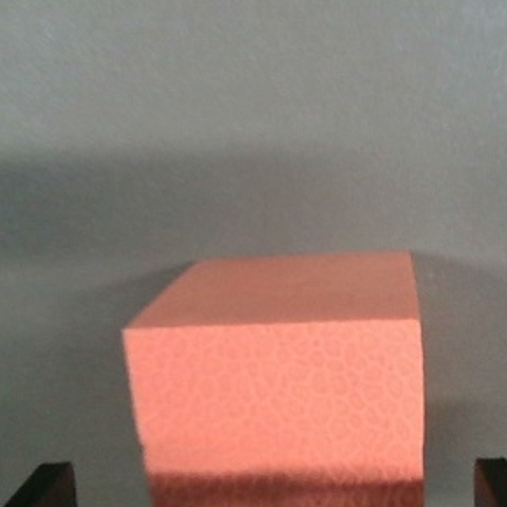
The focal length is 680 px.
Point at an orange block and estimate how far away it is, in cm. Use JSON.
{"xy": [277, 368], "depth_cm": 13.0}
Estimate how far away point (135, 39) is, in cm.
18.5
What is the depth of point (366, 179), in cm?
18.7
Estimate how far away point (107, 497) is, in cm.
20.8
